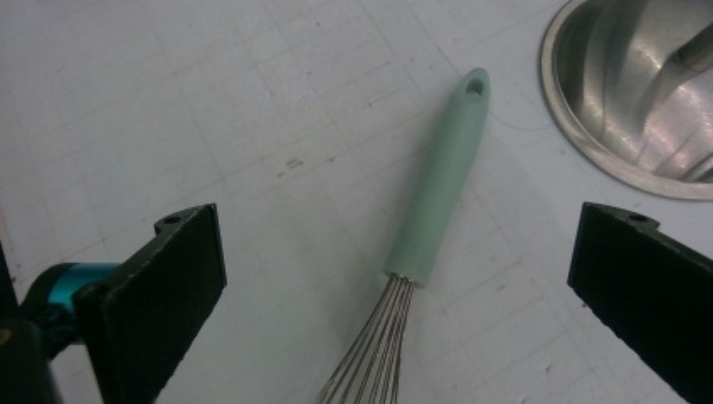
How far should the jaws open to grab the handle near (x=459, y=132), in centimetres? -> I'd put it at 2.0 centimetres.
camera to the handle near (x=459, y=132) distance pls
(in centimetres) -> Somewhere near 18.5 centimetres.
